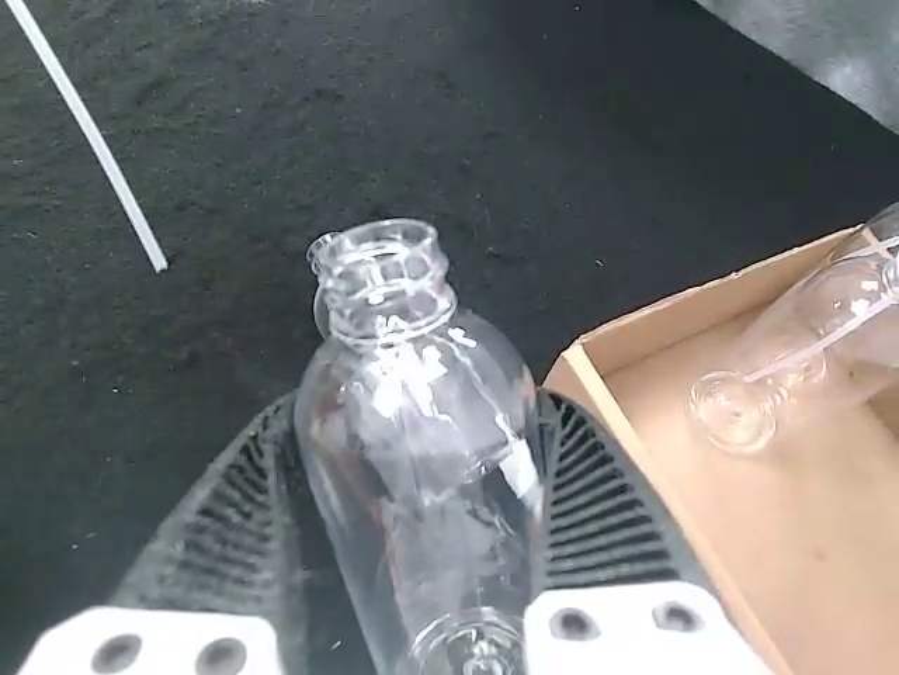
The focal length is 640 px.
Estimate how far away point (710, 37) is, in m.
0.387
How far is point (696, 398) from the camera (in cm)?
26.5
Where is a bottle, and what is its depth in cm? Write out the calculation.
Pixel: (416, 415)
Endpoints: (302, 457), (534, 441)
Size in the image = √((534 - 302)² + (457 - 441)²) = 233 px
Real size ≈ 4.3 cm
Depth = focal length · real size / size in the image = 640 · 4.3 / 233 = 11.8 cm
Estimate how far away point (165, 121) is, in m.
0.306
